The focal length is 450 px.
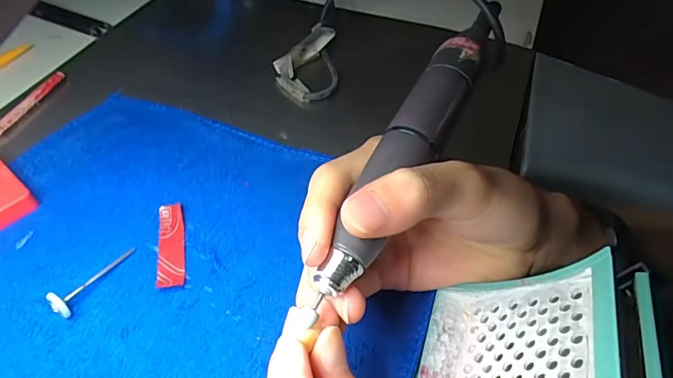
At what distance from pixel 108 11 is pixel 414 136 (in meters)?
0.379

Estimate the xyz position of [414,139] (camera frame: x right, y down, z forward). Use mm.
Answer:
(33, -21, 194)

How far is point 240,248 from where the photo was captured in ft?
0.843

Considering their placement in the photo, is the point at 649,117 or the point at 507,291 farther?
the point at 649,117

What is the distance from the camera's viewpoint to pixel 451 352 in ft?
0.708

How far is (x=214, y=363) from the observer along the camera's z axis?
0.216 metres

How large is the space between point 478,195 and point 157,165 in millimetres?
210

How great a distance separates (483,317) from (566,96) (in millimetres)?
251

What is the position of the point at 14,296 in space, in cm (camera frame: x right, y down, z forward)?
(-16.8, 5.6, 23.5)

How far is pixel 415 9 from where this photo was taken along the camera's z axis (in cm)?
42.8

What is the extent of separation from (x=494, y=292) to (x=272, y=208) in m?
0.135

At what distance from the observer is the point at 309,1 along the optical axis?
0.456 meters

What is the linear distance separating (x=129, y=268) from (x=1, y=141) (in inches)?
6.44

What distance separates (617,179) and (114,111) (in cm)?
37.3

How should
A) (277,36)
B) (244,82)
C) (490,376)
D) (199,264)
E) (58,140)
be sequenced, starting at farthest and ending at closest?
1. (277,36)
2. (244,82)
3. (58,140)
4. (199,264)
5. (490,376)

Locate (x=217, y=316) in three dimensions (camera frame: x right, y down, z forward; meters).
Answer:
(-0.061, 0.065, 0.231)

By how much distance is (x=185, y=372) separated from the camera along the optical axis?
0.213 meters

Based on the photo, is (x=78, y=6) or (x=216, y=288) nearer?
(x=216, y=288)

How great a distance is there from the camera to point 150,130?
32.0 cm

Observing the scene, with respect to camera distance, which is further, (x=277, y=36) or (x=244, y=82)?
(x=277, y=36)

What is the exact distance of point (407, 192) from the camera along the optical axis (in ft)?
0.542

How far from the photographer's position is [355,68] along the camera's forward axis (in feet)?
1.234

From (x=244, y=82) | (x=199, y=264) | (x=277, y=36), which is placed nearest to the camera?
(x=199, y=264)
